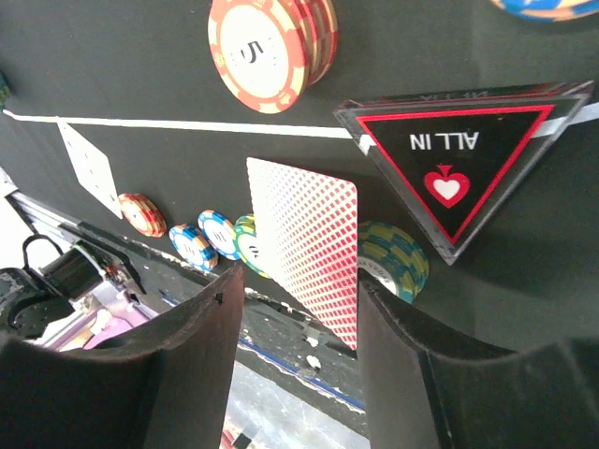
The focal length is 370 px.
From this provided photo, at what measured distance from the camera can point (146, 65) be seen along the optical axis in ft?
0.616

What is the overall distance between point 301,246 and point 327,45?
8.2 centimetres

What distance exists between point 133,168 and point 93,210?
0.172m

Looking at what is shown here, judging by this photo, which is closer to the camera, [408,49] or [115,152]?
[408,49]

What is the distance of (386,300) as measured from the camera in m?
0.106

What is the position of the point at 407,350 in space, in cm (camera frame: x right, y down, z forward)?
(2.1, 2.4, 7.1)

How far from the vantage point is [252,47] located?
116 millimetres

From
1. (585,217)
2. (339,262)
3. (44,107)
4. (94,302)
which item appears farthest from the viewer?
(94,302)

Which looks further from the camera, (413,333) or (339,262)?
(339,262)

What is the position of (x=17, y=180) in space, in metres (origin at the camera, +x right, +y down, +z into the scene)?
(-0.428, -0.073, 0.549)

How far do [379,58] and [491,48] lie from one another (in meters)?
0.032

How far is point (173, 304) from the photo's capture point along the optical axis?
433mm

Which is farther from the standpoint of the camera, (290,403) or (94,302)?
(94,302)

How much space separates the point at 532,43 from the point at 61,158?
15.84 inches

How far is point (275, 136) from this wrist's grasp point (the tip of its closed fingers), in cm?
6.3

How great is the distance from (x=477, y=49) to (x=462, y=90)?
0.011m

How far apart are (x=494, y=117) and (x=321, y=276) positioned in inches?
3.51

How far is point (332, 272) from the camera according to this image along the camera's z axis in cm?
14.8

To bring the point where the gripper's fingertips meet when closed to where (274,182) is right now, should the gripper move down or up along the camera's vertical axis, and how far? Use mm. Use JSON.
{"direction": "up", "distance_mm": 40}

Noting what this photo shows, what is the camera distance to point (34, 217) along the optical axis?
665mm

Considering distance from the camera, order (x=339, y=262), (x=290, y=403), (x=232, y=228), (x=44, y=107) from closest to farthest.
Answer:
(x=339, y=262) → (x=232, y=228) → (x=44, y=107) → (x=290, y=403)

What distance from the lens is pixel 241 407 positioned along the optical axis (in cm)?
57.4

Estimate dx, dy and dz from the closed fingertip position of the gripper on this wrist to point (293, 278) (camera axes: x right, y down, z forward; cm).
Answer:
(-0.2, 0.5, 3.1)

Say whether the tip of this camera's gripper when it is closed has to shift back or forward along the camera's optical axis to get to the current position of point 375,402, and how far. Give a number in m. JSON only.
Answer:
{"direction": "back", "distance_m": 0.050}

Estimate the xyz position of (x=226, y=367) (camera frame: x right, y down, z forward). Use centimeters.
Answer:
(-2.3, 4.4, 11.5)

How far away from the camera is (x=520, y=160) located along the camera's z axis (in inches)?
3.97

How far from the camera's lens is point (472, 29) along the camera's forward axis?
0.095 meters
